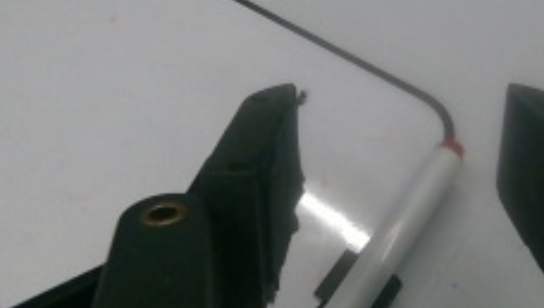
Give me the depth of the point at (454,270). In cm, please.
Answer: 15.0 centimetres
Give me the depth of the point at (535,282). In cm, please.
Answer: 14.4 centimetres
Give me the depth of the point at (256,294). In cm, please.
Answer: 8.1 centimetres
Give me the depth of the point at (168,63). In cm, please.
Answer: 20.6 centimetres
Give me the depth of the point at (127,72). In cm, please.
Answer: 20.5 centimetres
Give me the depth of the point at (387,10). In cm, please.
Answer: 21.8 centimetres
